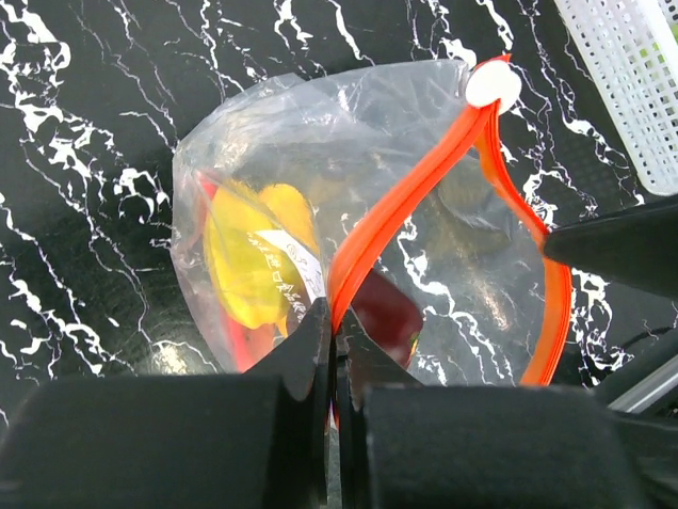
The camera is separated from the spot at (552, 88) by 41 cm.
Comparing how far the zipper seen at (408, 202) and the spot at (529, 91) are from the camera, the farther is the spot at (529, 91).
The spot at (123, 77) and the spot at (335, 315) sit about 32 cm from each other.
Measured from the camera, the zip-top bag seen at (265, 138) is 35 cm away.
Measured point to point, the zip-top bag seen at (265, 138) and the spot at (552, 88) are 29 cm apart.
In this photo, of the spot at (123, 77) and the spot at (486, 307), the one closer to the camera is the spot at (123, 77).
The camera depth at the spot at (241, 99) is 35 cm.
